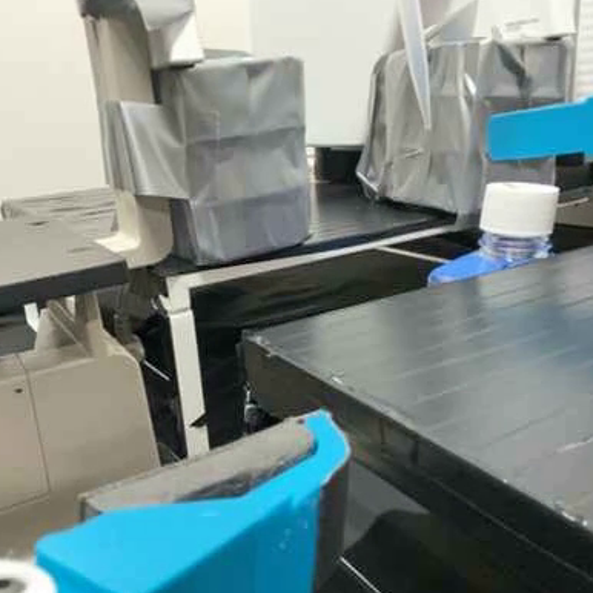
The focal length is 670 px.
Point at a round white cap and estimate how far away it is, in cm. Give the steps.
Pixel: (516, 209)
Edges: (516, 235), (521, 183)
Size in pixels = √((521 - 516)² + (235 - 183)²) = 52 px
Real size ≈ 3.0 cm
Distance = focal length × real size / size in pixels = 670 × 3.0 / 52 = 38.7 cm
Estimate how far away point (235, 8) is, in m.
1.100
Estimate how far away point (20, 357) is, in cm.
37.5
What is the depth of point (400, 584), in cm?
26.1
